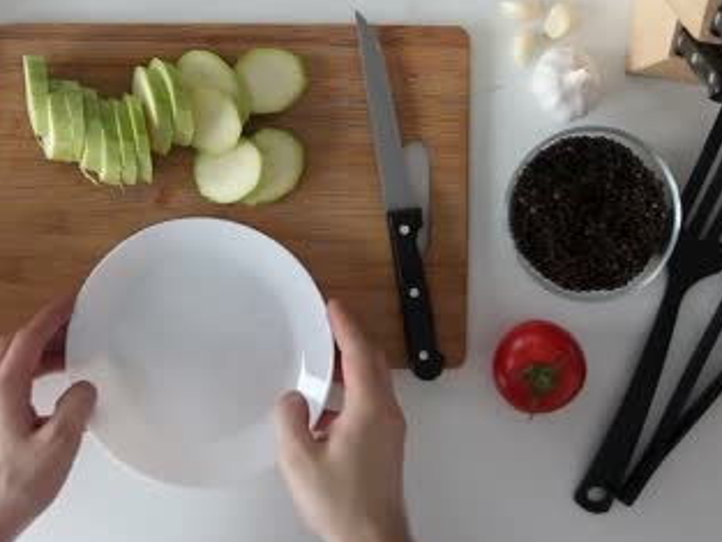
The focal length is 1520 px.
The black slotted spatula @ (695, 261) — depth (m)? Number only.
1.050
Is the white ceramic plate @ (199, 349) nearer than 0.8 m to the camera or not?
nope
Please verify whether the lens is less than 0.43 m from pixel (107, 319).
nope
If you measured straight from the white ceramic plate @ (199, 349) to the black slotted spatula @ (695, 261) with a ruler, what would you get (m)? Number only.
0.348
Depth of the kitchen knife @ (397, 206) from the viewer (m)? Number only.
1.040
